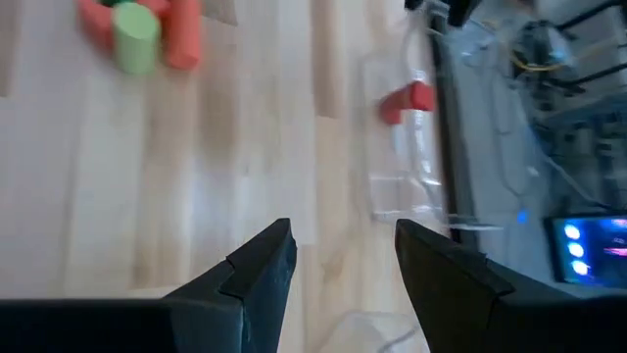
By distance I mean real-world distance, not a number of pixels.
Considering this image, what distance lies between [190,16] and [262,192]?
0.18 metres

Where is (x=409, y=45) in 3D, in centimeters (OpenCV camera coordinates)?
(14.2, -20.8, 49.0)

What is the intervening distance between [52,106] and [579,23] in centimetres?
433.3

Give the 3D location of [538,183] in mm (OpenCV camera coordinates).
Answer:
(1907, 33, 2729)

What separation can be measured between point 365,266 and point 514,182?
2.64 metres

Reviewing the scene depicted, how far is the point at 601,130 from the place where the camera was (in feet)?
8.91

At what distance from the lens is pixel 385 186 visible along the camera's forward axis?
41.5 centimetres

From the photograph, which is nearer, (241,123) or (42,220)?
(42,220)

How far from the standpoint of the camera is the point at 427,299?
0.275 ft

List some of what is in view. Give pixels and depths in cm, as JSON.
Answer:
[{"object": "red block", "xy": [407, 98], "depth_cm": 38.7}]

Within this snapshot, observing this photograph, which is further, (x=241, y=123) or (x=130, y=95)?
(x=241, y=123)

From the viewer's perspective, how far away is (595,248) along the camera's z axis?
7.678ft

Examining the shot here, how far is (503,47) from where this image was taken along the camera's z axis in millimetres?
2862

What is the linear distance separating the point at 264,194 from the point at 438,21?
41.9 centimetres

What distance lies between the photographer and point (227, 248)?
0.30 metres

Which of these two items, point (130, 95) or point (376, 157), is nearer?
point (130, 95)

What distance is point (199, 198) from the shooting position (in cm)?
29.1

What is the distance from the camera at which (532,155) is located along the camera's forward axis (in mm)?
2766
